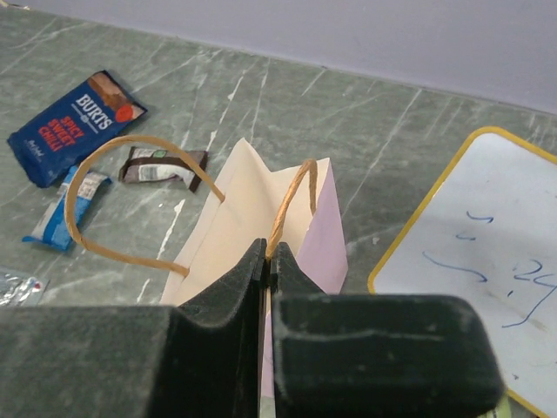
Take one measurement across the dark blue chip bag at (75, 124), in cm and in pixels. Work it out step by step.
True size: about 18.2 cm
Opposite edges: (21, 166), (122, 90)
Size in the image = sqrt((122 - 21)^2 + (166 - 90)^2) = 126 px
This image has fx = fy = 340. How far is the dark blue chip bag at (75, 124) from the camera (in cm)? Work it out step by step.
Distance = focal length * true size / size in the image = 340 * 18.2 / 126 = 49.1 cm
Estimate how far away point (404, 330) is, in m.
0.038
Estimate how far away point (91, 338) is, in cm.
3.5
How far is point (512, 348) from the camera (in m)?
0.332
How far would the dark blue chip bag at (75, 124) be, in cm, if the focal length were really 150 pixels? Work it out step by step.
Distance = focal length * true size / size in the image = 150 * 18.2 / 126 = 21.7 cm
